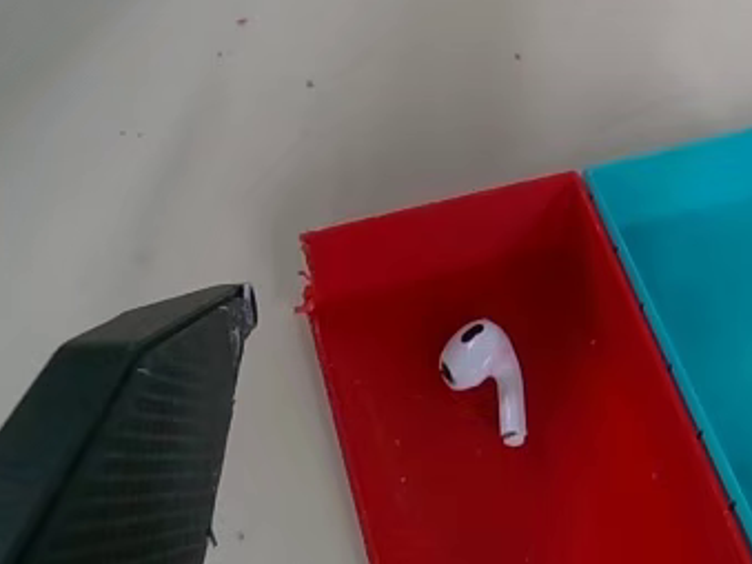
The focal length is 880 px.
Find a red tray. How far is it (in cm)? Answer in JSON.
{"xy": [529, 554], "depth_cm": 20.4}
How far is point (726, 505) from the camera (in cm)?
18.0
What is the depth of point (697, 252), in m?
0.248
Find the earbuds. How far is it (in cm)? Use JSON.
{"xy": [484, 371], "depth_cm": 21.8}
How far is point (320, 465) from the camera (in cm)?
22.1
